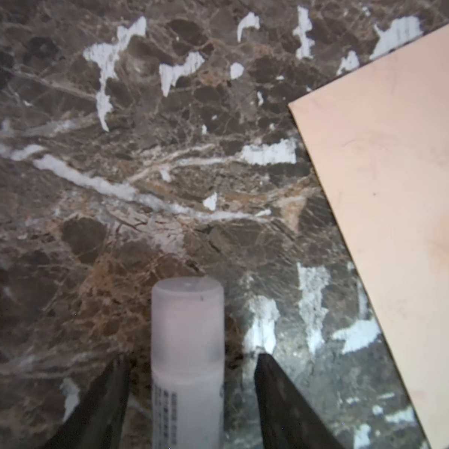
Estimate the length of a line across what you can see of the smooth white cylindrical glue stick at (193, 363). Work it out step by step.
Actual size ≈ 2.2 cm
Opposite edges: (151, 363), (223, 363)
Apparent size = 223 - 151 = 72 px
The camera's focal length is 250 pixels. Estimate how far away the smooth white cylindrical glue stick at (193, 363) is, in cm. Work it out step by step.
Depth = focal length · actual size / apparent size = 250 · 2.2 / 72 = 7.6 cm
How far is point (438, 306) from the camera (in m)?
0.112
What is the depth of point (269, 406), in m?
0.080
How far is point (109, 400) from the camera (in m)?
0.072
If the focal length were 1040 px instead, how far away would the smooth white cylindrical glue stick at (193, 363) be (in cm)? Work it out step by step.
Depth = focal length · actual size / apparent size = 1040 · 2.2 / 72 = 31.8 cm
